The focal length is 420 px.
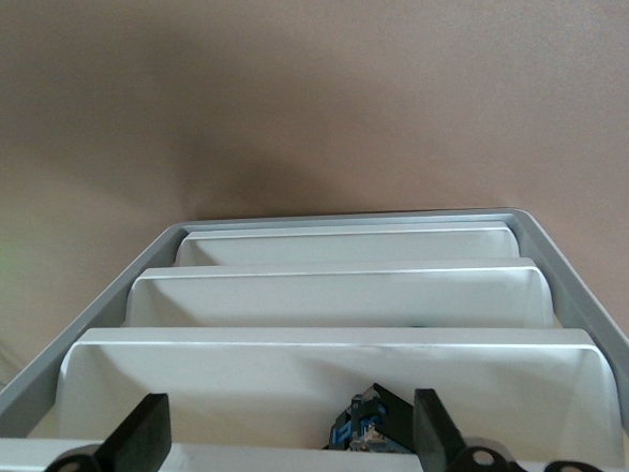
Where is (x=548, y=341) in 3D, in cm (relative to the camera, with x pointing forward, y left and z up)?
(17.7, -10.2, -4.6)

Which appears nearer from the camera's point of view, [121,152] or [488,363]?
[488,363]

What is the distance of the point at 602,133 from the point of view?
0.277m

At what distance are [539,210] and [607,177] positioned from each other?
4.8 centimetres

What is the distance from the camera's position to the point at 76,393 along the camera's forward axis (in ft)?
0.691

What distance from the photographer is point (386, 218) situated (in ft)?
1.041

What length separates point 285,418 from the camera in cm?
22.5

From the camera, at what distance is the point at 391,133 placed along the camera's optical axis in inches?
11.80

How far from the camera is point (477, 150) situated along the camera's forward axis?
0.295 metres

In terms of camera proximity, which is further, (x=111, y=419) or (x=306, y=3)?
(x=306, y=3)

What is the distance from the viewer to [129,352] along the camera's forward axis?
0.215m

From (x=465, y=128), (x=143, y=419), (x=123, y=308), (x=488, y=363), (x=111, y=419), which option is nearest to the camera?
(x=143, y=419)

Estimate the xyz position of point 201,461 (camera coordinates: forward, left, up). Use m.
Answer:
(0.152, 0.042, -0.084)

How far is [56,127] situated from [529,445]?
396 mm

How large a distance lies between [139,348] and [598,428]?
21.3cm

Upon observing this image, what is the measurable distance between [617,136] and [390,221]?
0.533 ft

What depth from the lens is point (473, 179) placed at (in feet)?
1.004

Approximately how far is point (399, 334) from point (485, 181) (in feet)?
0.543

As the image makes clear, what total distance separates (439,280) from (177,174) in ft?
0.735

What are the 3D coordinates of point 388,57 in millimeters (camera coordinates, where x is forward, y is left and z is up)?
(276, -49, 118)

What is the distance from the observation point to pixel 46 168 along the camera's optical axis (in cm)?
35.9

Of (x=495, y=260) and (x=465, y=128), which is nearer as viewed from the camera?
(x=495, y=260)

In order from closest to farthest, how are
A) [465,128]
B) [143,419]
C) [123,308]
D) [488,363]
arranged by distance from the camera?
[143,419] → [488,363] → [123,308] → [465,128]
